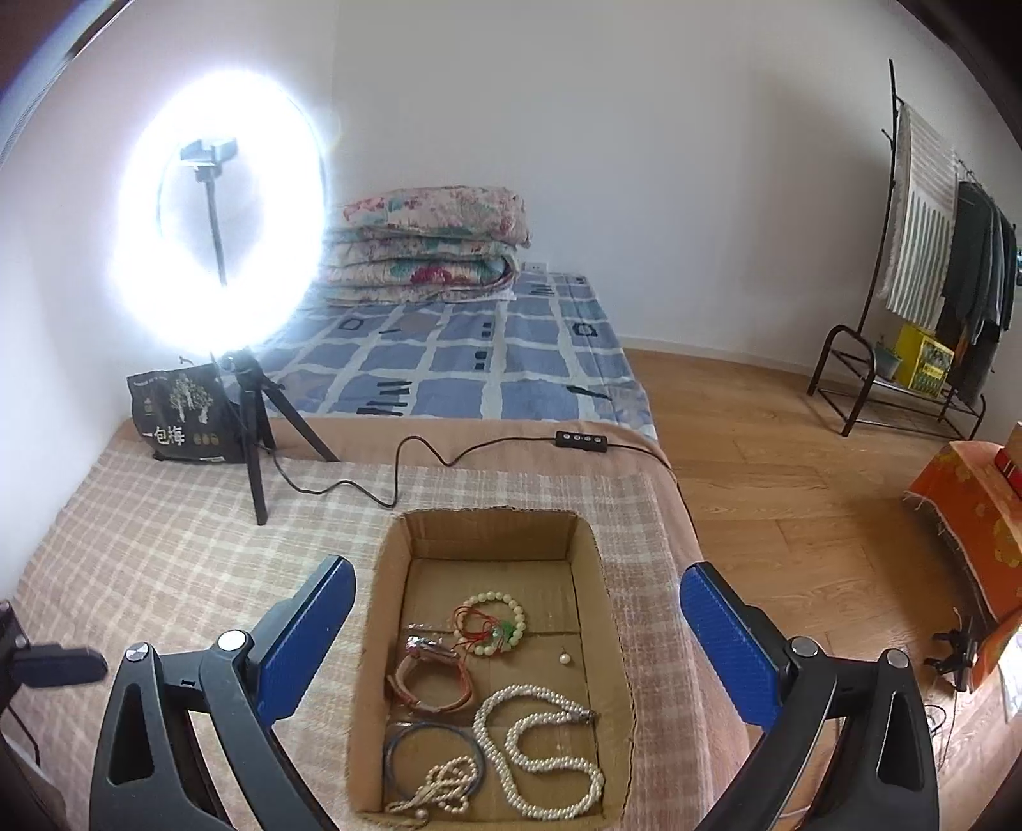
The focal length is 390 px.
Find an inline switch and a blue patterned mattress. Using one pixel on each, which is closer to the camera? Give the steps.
Inline switch: at (579, 440), depth ~ 51.4 cm
Blue patterned mattress: at (460, 358), depth ~ 76.2 cm
Compare the depths: 51.4 < 76.2
Closer: inline switch
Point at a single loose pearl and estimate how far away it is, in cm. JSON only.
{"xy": [564, 657], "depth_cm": 28.3}
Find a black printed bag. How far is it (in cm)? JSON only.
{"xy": [183, 419], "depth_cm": 42.0}
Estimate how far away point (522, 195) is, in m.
1.263
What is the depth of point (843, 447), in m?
1.110
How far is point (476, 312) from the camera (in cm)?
98.1
